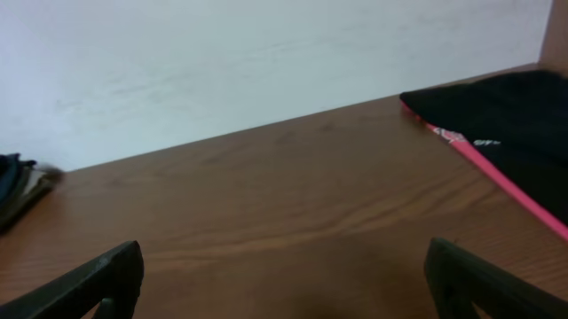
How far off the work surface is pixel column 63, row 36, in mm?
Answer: 256 mm
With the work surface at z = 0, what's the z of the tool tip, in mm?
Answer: 169 mm
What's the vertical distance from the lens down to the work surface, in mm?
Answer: 246 mm
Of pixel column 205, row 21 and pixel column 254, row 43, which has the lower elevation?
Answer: Pixel column 254, row 43
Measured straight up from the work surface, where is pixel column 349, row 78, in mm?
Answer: 59 mm
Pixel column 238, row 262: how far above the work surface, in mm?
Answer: 0 mm
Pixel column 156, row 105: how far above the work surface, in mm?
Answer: 98 mm
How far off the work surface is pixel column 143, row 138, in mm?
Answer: 37 mm
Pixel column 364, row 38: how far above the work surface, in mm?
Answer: 127 mm
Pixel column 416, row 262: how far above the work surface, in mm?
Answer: 0 mm
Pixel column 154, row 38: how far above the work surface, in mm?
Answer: 215 mm
